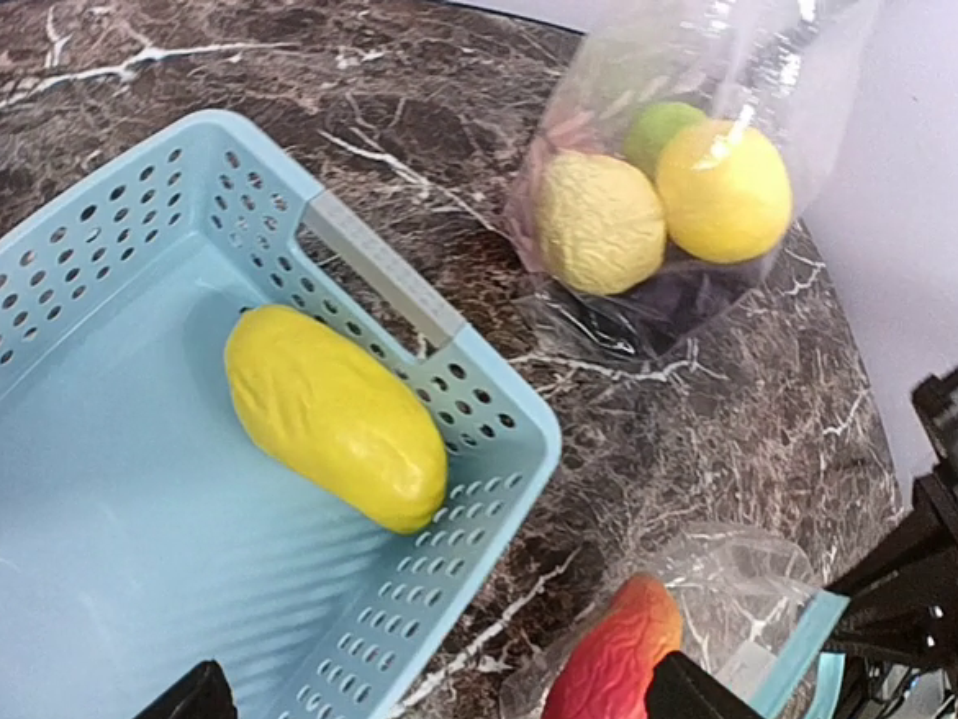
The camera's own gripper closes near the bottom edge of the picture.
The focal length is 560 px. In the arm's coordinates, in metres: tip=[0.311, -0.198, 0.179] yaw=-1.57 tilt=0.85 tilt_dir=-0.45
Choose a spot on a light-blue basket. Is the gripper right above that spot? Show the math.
Light-blue basket: at (113, 541)
Where the gripper would land: (278, 624)
Offset right in the image ≈ -0.077 m
Offset up in the image ≈ 0.032 m
Image right, in the arm's axes = (cos(yaw), sin(yaw)) = (cos(-1.57), sin(-1.57)) = (0.001, -1.000)
Image up, in the arm's axes = (-sin(yaw), cos(yaw)) = (1.000, 0.001)
Move = offset right × image right + offset up × image up = -0.077 × (0.001, -1.000) + 0.032 × (1.000, 0.001) = (0.032, 0.077) m
Goal = tip + move = (0.311, -0.198) + (0.032, 0.077) = (0.343, -0.121) m
Distance to move = √(0.032² + 0.077²) = 0.083 m
Lined up (within 0.02 m)? 0.083 ≥ 0.02, so no
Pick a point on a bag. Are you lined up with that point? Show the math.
Bag: at (642, 238)
Where the gripper would land: (278, 624)
Offset right in the image ≈ 0.143 m
Offset up in the image ≈ 0.176 m
Image right, in the arm's axes = (cos(yaw), sin(yaw)) = (cos(-1.57), sin(-1.57)) = (0.001, -1.000)
Image up, in the arm's axes = (-sin(yaw), cos(yaw)) = (1.000, 0.001)
Move = offset right × image right + offset up × image up = 0.143 × (0.001, -1.000) + 0.176 × (1.000, 0.001) = (0.176, -0.143) m
Goal = tip + move = (0.311, -0.198) + (0.176, -0.143) = (0.487, -0.341) m
Distance to move = √(0.176² + (-0.143)²) = 0.227 m
Lined up (within 0.02 m)? 0.227 ≥ 0.02, so no
